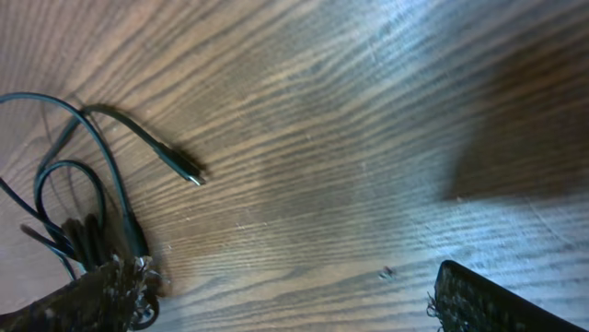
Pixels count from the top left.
1. With respect to the gripper, is the small plug at (x=187, y=170) located on the left or on the right?
Left
